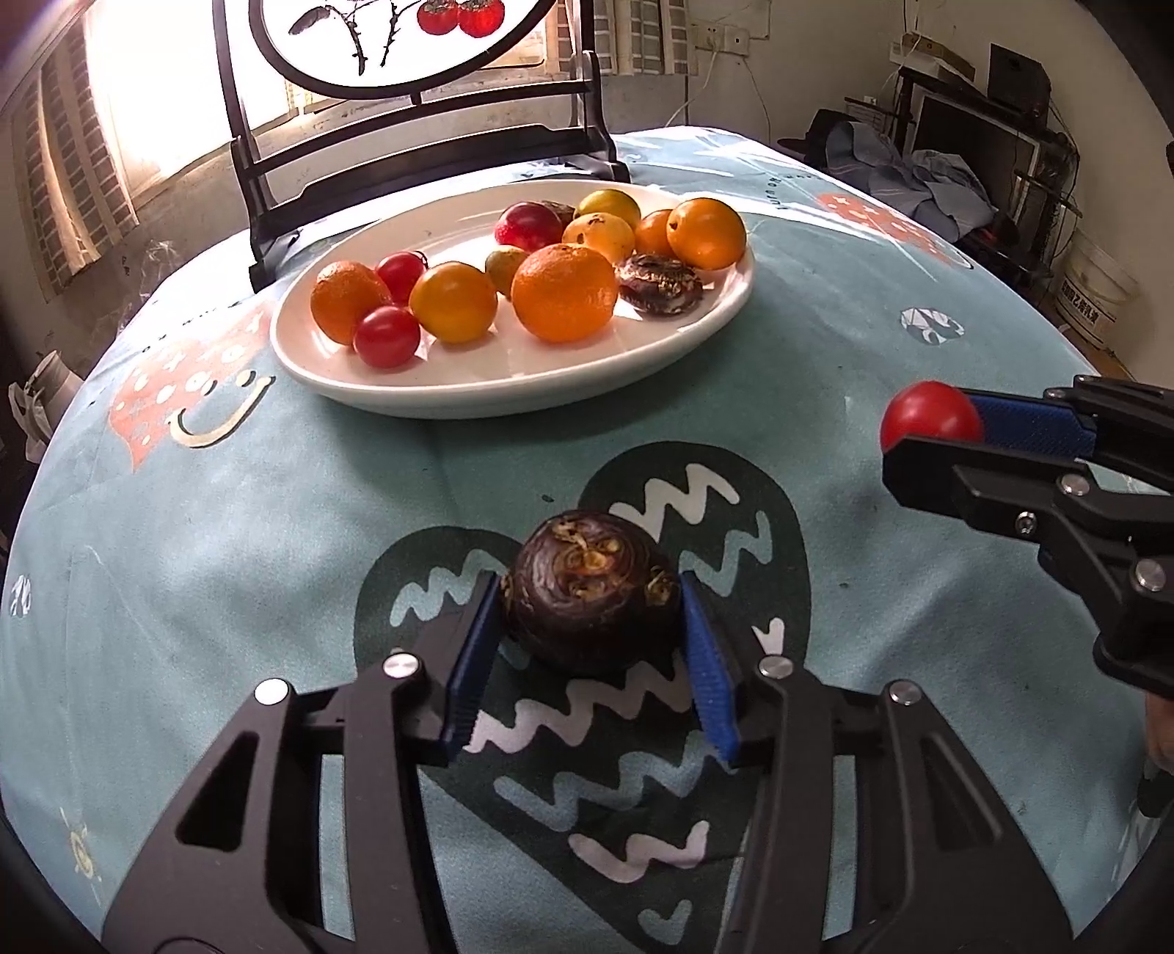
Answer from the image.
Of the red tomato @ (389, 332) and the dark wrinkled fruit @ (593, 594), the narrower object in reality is the red tomato.
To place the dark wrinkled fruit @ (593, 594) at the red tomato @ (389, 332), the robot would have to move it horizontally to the left in the image.
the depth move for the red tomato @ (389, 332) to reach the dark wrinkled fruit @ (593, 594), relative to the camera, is closer
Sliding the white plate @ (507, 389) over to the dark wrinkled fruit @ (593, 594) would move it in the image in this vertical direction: down.
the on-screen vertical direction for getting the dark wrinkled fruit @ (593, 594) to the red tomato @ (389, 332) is up
